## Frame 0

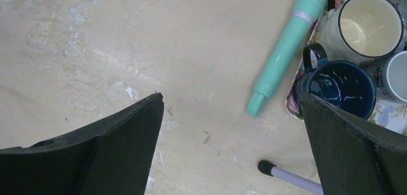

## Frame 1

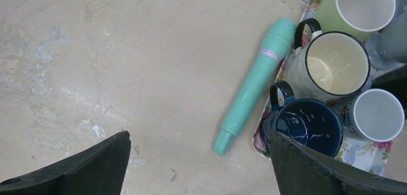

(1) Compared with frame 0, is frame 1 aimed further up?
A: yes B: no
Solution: A
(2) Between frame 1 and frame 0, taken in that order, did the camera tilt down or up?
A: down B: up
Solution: A
